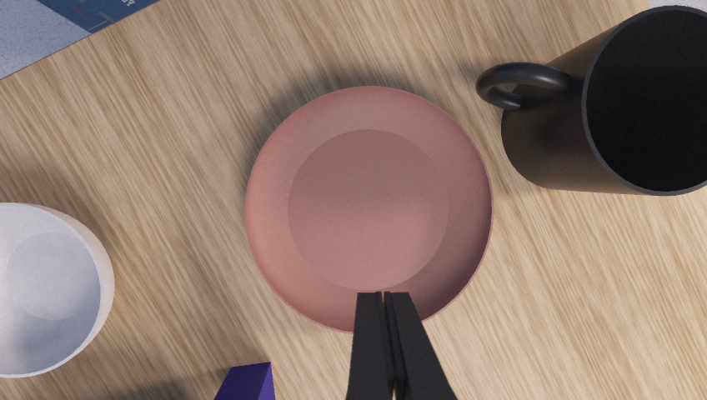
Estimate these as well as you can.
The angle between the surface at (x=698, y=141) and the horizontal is 90 deg.
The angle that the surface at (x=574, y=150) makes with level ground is 90 deg.
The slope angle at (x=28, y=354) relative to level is 59 deg.
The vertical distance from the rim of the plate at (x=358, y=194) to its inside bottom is 1.7cm.
